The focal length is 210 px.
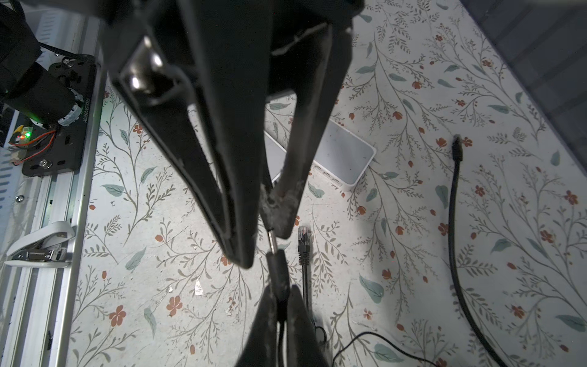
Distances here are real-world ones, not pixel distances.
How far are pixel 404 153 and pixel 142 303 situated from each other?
1.291 feet

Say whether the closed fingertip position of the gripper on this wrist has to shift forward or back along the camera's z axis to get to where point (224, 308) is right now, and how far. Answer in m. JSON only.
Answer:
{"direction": "forward", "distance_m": 0.146}

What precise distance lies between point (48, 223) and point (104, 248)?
0.091 meters

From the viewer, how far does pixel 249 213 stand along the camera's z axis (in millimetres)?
69

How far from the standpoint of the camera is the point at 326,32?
0.222ft

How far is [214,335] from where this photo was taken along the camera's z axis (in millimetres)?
231

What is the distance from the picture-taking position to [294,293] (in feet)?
0.283

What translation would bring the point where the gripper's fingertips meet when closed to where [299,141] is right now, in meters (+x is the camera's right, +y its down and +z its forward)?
(0.007, -0.064, -0.014)

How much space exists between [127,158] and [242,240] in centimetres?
32.0

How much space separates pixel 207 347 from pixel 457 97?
1.632ft

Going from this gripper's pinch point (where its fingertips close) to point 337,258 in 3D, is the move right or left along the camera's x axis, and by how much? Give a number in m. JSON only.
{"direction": "right", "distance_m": 0.070}

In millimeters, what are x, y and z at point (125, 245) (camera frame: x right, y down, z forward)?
(-200, 79, 263)

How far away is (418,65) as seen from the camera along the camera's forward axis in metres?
0.371

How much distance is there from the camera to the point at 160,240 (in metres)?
0.266

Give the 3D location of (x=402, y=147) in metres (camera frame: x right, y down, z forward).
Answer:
(0.182, -0.044, 0.314)

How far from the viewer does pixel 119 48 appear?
61mm

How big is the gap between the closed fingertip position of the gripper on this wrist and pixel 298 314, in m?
0.021

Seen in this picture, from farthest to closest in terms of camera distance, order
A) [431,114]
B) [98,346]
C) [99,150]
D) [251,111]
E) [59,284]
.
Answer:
[431,114], [99,150], [59,284], [98,346], [251,111]

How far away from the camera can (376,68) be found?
36.8 cm

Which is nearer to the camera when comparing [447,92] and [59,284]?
[59,284]

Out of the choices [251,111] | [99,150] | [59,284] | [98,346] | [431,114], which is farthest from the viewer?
[431,114]

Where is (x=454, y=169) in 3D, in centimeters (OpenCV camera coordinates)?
(24.3, -1.2, 29.1)

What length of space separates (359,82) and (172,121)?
356mm

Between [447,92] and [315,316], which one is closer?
[315,316]

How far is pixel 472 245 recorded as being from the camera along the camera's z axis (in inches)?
10.47

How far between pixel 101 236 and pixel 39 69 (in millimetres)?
225

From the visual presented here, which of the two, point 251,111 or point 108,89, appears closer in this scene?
point 251,111
